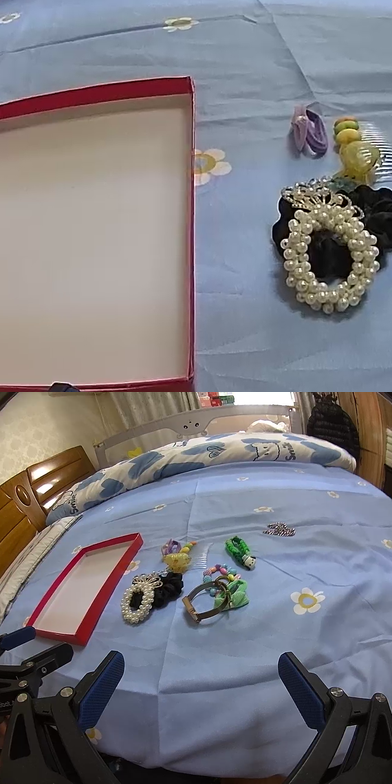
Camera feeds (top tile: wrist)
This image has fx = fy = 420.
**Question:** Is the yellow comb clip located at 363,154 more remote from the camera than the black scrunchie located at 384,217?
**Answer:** yes

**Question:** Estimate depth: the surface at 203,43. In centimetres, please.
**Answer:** About 48.5cm.

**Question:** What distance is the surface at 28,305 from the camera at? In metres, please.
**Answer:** 0.234m.

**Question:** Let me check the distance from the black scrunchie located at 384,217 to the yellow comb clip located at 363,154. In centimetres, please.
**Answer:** Around 5.9cm, point to point.

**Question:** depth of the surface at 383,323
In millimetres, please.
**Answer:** About 202mm.

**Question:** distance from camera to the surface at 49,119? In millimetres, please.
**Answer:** Roughly 391mm from the viewpoint.

